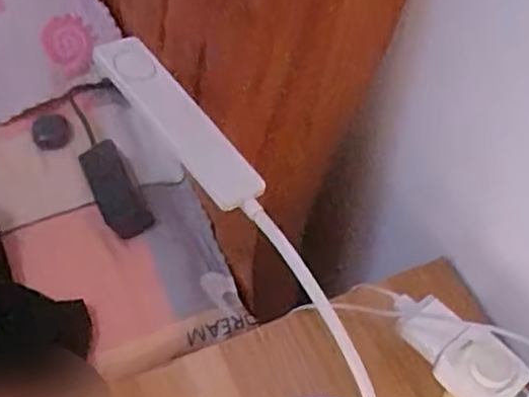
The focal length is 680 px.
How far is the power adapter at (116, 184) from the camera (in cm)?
92.8
